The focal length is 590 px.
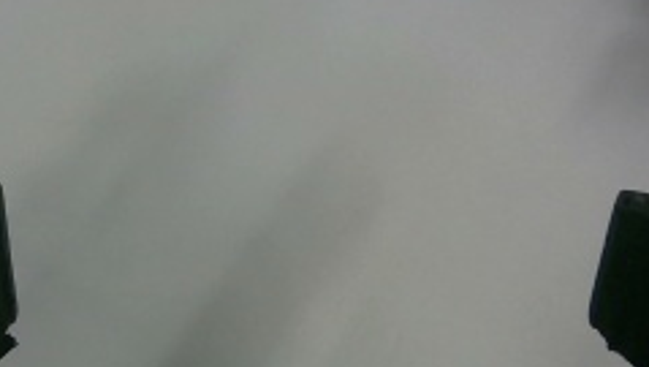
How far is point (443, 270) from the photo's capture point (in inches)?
10.17

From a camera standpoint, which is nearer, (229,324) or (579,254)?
(229,324)

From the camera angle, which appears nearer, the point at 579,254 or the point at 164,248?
the point at 164,248

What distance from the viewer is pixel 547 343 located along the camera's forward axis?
0.254 metres

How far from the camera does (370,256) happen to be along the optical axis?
25.5 cm

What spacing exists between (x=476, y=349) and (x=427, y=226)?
0.176 feet

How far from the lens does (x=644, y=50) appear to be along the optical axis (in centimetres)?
31.8

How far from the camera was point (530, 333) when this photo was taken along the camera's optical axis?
25.5cm

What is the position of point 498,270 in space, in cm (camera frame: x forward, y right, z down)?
(26.2, 7.3, 3.7)

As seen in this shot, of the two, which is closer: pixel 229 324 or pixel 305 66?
pixel 229 324

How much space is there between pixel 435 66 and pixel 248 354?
162 millimetres

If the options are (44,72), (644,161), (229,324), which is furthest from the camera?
(644,161)

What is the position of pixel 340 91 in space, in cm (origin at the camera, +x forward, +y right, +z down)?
(28.1, 0.7, -4.3)

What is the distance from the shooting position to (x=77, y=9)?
273 millimetres

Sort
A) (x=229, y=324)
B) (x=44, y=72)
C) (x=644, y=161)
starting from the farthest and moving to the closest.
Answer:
(x=644, y=161), (x=44, y=72), (x=229, y=324)

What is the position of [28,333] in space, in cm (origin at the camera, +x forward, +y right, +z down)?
(21.8, -11.6, 5.9)

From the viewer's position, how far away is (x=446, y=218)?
26.7cm

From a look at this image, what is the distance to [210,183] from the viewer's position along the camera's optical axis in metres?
0.254

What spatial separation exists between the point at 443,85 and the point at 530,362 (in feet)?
0.424

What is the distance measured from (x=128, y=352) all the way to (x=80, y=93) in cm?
11.8

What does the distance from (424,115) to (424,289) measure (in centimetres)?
8.2

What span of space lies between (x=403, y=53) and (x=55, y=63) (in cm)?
16.6

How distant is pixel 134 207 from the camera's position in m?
0.244
